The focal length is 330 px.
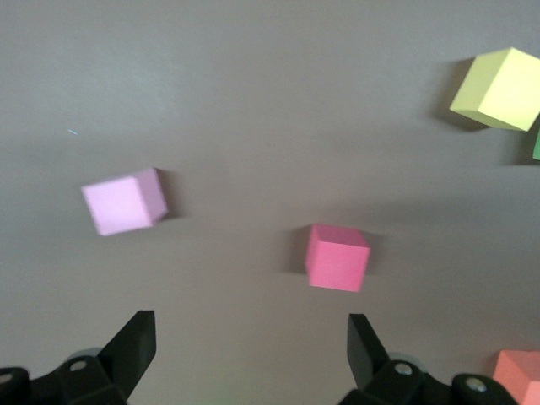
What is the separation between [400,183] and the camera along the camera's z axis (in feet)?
1.365

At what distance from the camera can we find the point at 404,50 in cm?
36.9

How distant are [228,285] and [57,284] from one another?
9.78 inches

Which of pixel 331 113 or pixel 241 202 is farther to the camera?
pixel 241 202

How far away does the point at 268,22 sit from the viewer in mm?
363

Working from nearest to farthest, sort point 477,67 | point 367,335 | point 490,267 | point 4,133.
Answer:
point 367,335 < point 477,67 < point 4,133 < point 490,267

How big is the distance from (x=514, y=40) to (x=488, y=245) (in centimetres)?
25.0

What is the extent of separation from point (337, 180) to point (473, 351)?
34.0 cm

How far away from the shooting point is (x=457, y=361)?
19.42 inches

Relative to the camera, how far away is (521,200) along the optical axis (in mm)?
419

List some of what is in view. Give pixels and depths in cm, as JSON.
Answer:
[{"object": "yellow block", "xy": [499, 89], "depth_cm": 32.5}, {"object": "red block", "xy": [337, 257], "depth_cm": 38.3}]

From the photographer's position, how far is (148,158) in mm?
412

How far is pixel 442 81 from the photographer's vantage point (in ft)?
1.243

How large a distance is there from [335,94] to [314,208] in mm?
143

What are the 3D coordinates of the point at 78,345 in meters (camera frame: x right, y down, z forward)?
(-0.301, 0.216, 0.502)

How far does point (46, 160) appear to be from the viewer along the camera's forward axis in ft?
1.363

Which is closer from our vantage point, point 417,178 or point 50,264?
point 417,178

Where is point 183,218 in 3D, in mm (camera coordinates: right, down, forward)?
(-119, 16, 436)
